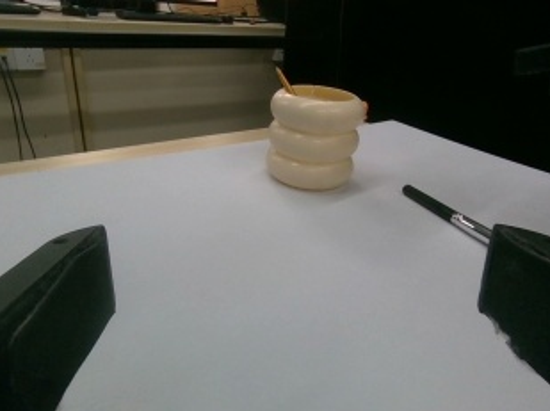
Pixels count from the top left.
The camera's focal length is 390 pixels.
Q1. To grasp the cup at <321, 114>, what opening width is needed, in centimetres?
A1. roughly 9.7 centimetres

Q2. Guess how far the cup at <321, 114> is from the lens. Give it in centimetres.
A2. roughly 38.8 centimetres

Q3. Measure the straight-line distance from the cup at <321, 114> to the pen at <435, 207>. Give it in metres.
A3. roughly 0.155 metres

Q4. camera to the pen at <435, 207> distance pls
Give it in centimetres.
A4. roughly 40.6 centimetres

